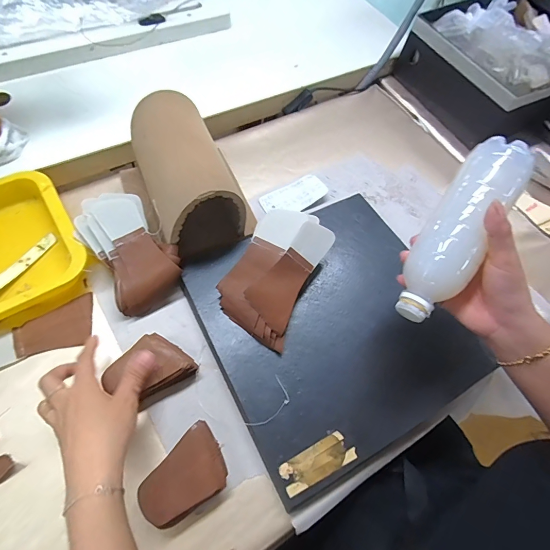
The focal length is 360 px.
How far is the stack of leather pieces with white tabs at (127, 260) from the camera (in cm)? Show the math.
Endpoints: (99, 196), (158, 305)
Actual span ≈ 16.0 cm
Apparent span = sqrt((158 - 99)^2 + (305 - 196)^2) = 124 px
Depth = focal length * actual span / apparent span = 360 * 16.0 / 124 = 46.5 cm
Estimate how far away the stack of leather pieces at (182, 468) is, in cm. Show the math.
Endpoints: (139, 507), (220, 447)
Actual span ≈ 10.2 cm
Apparent span = sqrt((220 - 139)^2 + (507 - 447)^2) = 101 px
Depth = focal length * actual span / apparent span = 360 * 10.2 / 101 = 36.4 cm
